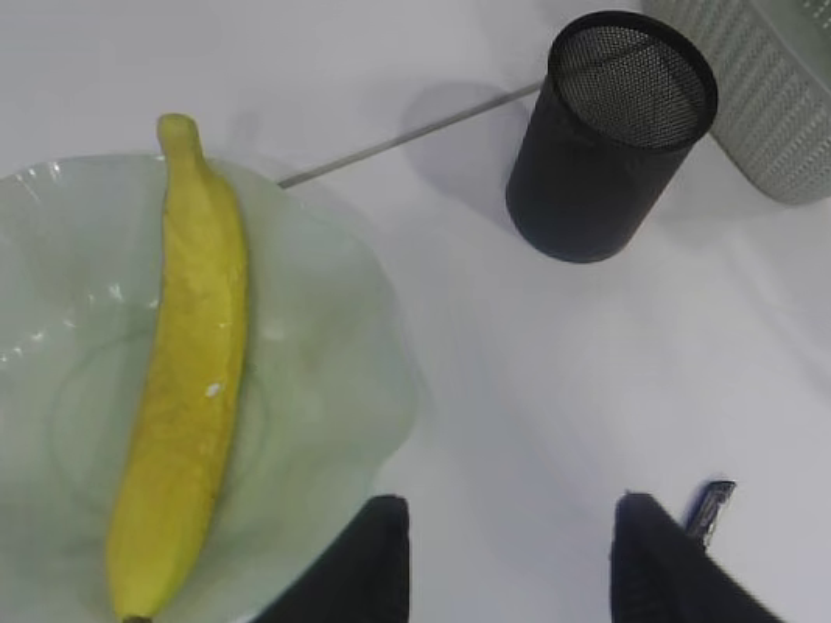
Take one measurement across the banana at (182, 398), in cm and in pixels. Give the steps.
Actual size ≈ 17.6 cm
Opposite edges: (156, 613), (210, 168)
Size in the image = √((210 − 156)² + (613 − 168)²) = 448 px
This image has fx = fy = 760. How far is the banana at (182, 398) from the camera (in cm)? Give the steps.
Depth = focal length × actual size ÷ size in the image = 760 × 17.6 ÷ 448 = 29.9 cm
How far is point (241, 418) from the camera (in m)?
0.351
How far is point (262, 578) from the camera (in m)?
0.329
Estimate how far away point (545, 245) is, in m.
0.419
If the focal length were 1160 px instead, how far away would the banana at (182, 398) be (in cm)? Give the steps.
Depth = focal length × actual size ÷ size in the image = 1160 × 17.6 ÷ 448 = 45.6 cm
